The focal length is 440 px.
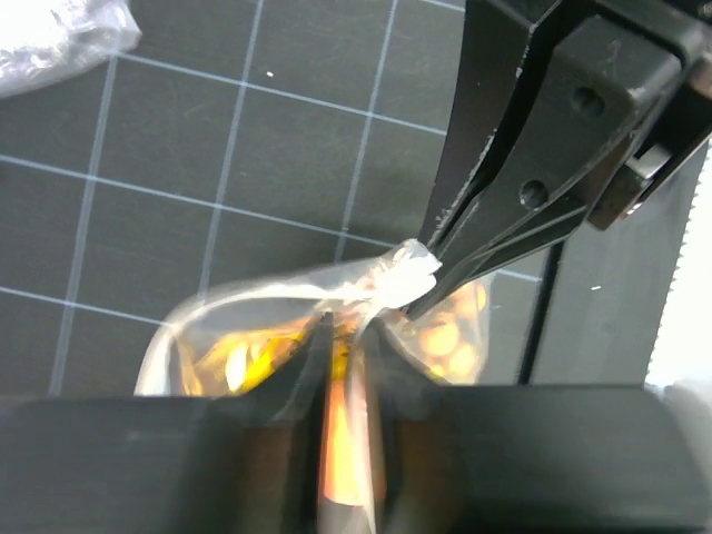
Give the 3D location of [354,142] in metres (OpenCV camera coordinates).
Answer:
(-0.002, -0.107, 0.370)

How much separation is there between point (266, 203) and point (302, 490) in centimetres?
33.0

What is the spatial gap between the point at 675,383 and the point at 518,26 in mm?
426

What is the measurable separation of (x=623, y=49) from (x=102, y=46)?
0.39 meters

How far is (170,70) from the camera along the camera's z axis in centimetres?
35.8

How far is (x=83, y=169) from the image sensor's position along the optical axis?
14.21 inches

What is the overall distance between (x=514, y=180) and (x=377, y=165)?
0.25 m

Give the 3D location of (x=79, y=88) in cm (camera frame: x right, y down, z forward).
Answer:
(-22.9, -14.9, 35.6)

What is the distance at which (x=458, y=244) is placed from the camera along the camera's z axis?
152 millimetres

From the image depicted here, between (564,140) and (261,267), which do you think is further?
(261,267)

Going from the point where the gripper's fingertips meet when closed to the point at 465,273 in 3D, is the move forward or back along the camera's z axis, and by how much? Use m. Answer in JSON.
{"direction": "forward", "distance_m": 0.021}

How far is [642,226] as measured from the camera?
38.4 cm

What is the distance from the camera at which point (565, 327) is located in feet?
1.28

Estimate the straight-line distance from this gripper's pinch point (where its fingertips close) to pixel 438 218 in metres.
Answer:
0.05

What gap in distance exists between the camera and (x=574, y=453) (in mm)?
31

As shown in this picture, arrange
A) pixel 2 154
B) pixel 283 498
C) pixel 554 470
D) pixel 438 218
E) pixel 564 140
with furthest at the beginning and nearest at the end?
pixel 2 154 > pixel 438 218 > pixel 564 140 > pixel 283 498 > pixel 554 470

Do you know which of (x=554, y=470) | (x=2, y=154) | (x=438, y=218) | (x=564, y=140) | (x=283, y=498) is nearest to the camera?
(x=554, y=470)

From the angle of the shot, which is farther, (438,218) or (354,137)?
(354,137)

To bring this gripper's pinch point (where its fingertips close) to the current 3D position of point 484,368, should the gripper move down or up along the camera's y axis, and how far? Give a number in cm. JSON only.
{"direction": "down", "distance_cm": 7.1}

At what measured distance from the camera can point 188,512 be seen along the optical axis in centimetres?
2.9

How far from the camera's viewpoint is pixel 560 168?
4.51 inches

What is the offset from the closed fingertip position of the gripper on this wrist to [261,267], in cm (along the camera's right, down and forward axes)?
(-7.8, -2.0, 22.6)

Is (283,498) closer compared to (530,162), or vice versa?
(283,498)

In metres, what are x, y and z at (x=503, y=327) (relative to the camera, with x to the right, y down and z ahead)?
(0.131, 0.052, 0.389)

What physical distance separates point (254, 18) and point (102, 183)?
186mm

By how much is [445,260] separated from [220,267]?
26.2 centimetres

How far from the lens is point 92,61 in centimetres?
35.2
